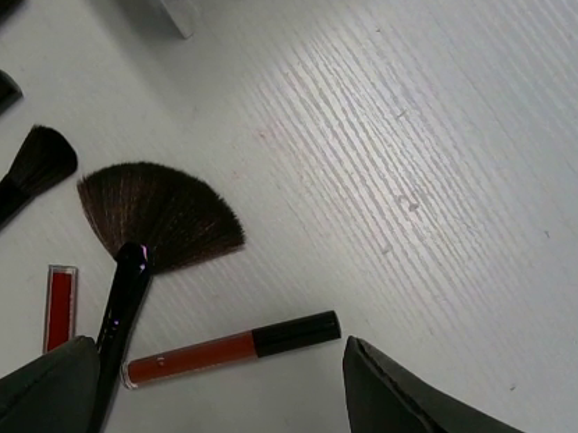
From which side of the photo should a sideways-moving cover start so that the fan brush at (156, 217) stays visible longer than the black cap at (297, 333), left or right?
Answer: Right
If someone pokes the right side of the black cap at (297, 333) from the camera's perspective, does it slide closer or farther with respect to the fan brush at (156, 217)?
Answer: Closer
